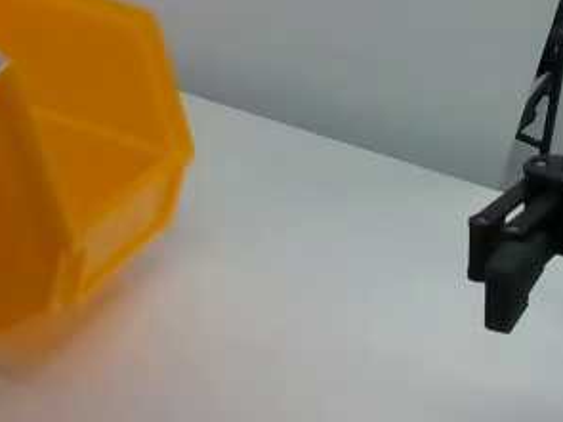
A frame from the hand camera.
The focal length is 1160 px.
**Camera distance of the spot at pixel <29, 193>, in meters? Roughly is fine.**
About 0.43 meters.

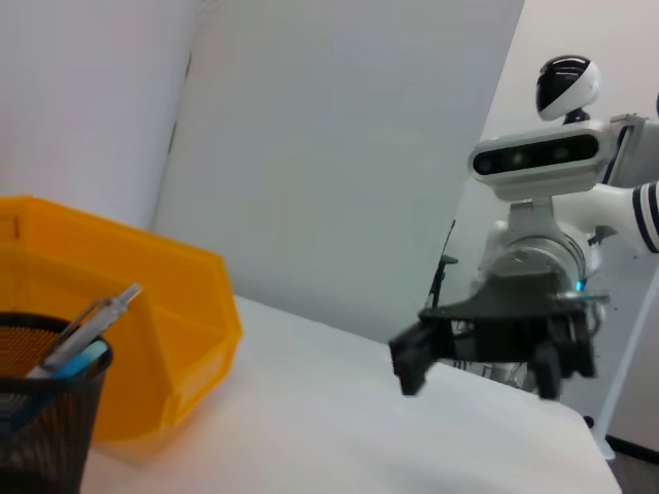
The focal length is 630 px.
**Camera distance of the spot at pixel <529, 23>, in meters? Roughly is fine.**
About 2.56 meters.

